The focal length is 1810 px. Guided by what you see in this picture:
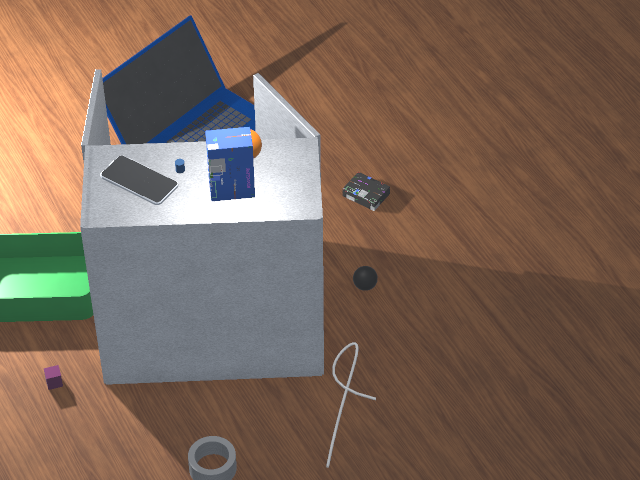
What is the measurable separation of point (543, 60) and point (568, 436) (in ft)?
4.16

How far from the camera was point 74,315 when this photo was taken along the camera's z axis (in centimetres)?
429.3

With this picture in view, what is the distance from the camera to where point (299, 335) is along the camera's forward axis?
13.372 ft

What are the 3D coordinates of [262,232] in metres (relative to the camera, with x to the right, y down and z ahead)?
(-0.121, -0.016, 3.822)

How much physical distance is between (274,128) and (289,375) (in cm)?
57.0

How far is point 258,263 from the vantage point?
12.771ft

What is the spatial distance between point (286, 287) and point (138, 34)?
1.32 metres

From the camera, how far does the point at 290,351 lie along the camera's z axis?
4.12 m

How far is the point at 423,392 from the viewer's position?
4.15m

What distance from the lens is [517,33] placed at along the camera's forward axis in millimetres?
5000

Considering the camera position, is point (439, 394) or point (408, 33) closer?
point (439, 394)

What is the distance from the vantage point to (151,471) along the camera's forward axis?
4.01 meters

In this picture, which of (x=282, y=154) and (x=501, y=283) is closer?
(x=282, y=154)

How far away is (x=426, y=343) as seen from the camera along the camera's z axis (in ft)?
13.94

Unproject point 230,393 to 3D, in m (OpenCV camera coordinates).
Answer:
(-0.205, 0.352, 4.153)

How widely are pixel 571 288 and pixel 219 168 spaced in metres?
1.04

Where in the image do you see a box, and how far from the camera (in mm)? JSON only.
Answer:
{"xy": [230, 163], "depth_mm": 3760}

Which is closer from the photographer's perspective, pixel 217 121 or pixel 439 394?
pixel 439 394
